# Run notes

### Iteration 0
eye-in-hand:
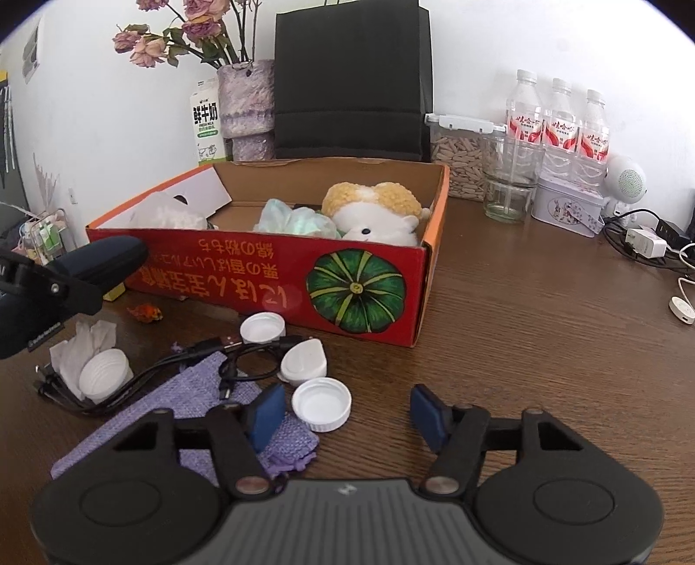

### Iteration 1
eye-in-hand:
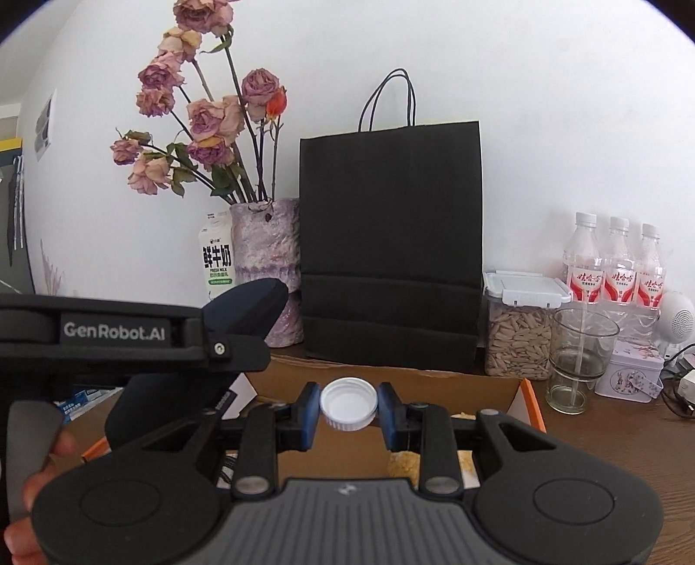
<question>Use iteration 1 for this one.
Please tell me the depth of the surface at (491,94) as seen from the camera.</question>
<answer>371 mm</answer>
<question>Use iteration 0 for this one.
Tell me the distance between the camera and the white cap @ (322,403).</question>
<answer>160 mm</answer>
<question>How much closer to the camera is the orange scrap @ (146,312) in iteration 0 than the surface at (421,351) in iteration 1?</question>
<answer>200 mm</answer>
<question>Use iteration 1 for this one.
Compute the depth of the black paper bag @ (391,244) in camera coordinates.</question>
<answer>404 mm</answer>
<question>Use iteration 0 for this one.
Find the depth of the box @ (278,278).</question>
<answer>197 mm</answer>
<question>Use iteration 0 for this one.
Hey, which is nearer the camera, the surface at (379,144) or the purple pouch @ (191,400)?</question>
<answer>the purple pouch @ (191,400)</answer>
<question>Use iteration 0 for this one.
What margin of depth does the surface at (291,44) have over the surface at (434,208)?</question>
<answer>181 mm</answer>
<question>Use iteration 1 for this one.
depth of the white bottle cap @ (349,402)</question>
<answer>125 mm</answer>
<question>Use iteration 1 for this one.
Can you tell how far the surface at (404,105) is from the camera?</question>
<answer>429 mm</answer>
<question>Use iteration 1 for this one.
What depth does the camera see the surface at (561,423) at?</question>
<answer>295 mm</answer>
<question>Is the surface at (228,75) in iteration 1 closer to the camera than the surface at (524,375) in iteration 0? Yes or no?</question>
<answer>no</answer>
